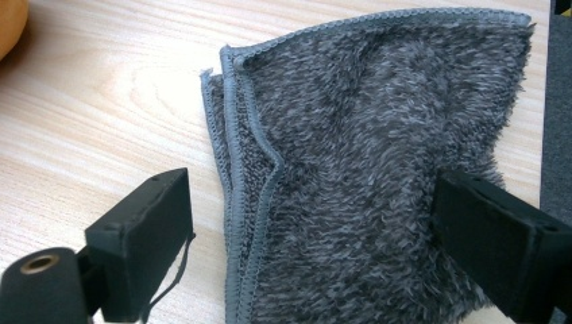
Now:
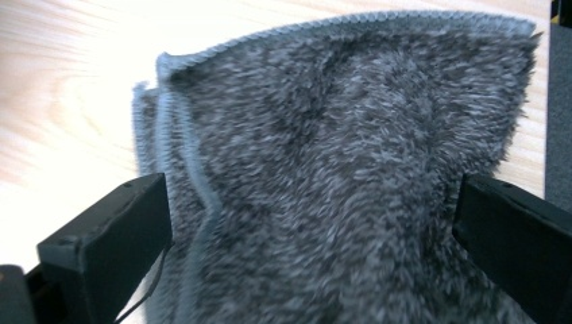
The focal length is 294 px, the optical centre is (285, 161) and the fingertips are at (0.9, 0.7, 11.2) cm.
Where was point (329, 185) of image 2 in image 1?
[367, 145]
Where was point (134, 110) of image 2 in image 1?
[203, 91]
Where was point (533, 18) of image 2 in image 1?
[533, 12]
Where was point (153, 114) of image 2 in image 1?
[220, 94]
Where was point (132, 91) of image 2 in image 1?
[200, 77]
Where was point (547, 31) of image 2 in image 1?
[546, 23]
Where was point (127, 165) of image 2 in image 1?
[197, 137]
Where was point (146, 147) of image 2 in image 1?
[215, 121]
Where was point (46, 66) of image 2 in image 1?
[126, 60]
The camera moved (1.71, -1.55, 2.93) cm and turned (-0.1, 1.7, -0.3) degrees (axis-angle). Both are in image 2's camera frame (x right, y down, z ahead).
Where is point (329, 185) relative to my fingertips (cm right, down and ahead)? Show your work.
Match in image 1: (367, 145)
Lens distortion: small
With the camera's turn undone = (367, 145) rotated by (0.1, -1.7, 0.3) degrees = (358, 145)
Shift in y = 145 - 185 = -40 px
Pixels from centre = 145 - 161 = -16 px
Depth = (focal length · move down - pixels from centre · move ahead) / shift = (294 · (-1.55) - (-16) · 2.93) / (-40) = (-455.7 - (-46.88)) / (-40) = -408.82 / (-40) = 10.2 cm
Right of the camera = (x - centre x) · depth / focal length = (329 - 285) · 10.2 / 294 = 1.5 cm
Down from the camera = (y - centre y) · depth / focal length = (185 - 161) · 10.2 / 294 = 0.8 cm
From the fingertips = (right, down, depth) - fingertips = (1.5, 0.8, 10.2) - (0.9, 0.7, 11.2) = (0.6, 0.1, -1.0) cm
Between the fingers? yes
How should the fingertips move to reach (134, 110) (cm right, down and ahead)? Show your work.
Match in image 1: (203, 91)
Lens distortion: small
With the camera's turn undone = (203, 91) rotated by (0.1, -1.7, 0.3) degrees = (194, 89)
Shift in x = 194 - 134 = 60 px
Pixels from centre = 194 - 285 = -91 px
Depth = (focal length · move right - pixels from centre · move ahead) / shift = (294 · 1.71 - (-91) · 2.93) / 60 = (502.74 - (-266.63)) / 60 = 769.37 / 60 = 12.8 cm
Right of the camera = (x - centre x) · depth / focal length = (134 - 285) · 12.8 / 294 = -6.6 cm
Down from the camera = (y - centre y) · depth / focal length = (110 - 161) · 12.8 / 294 = -2.2 cm
From the fingertips = (right, down, depth) - fingertips = (-6.6, -2.2, 12.8) - (0.9, 0.7, 11.2) = (-7.5, -2.9, 1.6) cm
Between the fingers? no
